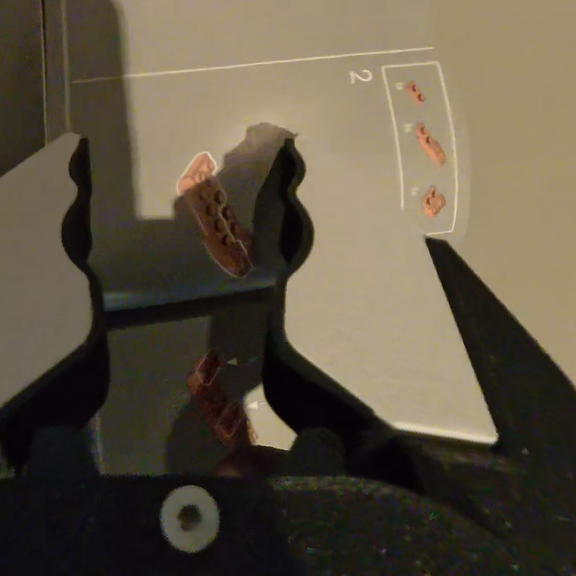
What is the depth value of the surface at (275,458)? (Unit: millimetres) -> around 197 mm
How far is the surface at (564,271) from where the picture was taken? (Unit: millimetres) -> around 231 mm
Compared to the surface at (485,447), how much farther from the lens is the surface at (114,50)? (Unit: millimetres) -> around 75 mm
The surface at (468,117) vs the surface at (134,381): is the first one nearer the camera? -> no
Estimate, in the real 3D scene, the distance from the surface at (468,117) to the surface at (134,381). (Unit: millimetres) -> around 160 mm
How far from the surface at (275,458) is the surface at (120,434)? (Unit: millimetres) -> around 56 mm
